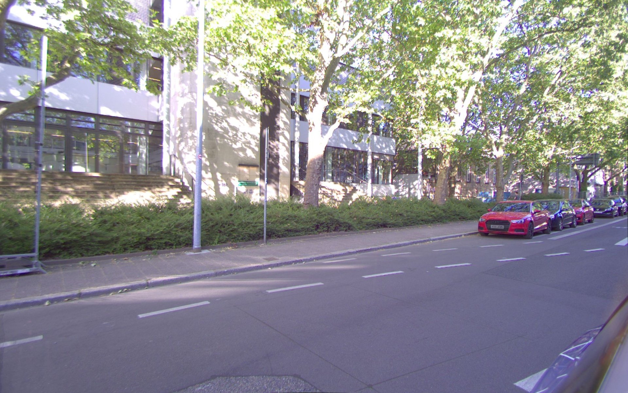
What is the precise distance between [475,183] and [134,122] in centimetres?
4995

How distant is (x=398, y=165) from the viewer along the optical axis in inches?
1972

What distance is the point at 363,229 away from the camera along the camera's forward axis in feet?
39.9

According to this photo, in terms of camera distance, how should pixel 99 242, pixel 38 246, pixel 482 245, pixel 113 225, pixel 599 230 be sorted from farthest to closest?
pixel 599 230
pixel 482 245
pixel 113 225
pixel 99 242
pixel 38 246

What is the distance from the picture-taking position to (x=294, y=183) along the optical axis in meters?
21.0

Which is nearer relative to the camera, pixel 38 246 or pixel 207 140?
pixel 38 246

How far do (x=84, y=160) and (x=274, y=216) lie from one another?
51.3ft

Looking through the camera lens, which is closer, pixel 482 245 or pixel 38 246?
pixel 38 246

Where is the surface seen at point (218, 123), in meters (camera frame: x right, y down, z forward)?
(-4.74, -3.47, 16.95)

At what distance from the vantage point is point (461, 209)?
17.3m

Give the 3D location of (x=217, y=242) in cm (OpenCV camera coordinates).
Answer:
(-244, 127, 857)

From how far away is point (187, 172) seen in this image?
54.2 feet

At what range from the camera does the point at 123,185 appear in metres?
14.0

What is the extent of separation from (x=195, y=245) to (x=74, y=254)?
2.40m

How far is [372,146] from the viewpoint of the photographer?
106ft

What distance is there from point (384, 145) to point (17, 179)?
93.8 ft

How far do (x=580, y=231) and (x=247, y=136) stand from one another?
54.1ft

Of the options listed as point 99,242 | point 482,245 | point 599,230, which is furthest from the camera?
point 599,230

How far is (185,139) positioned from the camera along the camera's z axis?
1653 cm

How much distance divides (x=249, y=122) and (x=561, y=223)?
16159 millimetres

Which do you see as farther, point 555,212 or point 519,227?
point 555,212

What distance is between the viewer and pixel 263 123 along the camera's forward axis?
18.7 meters

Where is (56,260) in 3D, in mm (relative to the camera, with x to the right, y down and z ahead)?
(-4974, 1268, 6367)
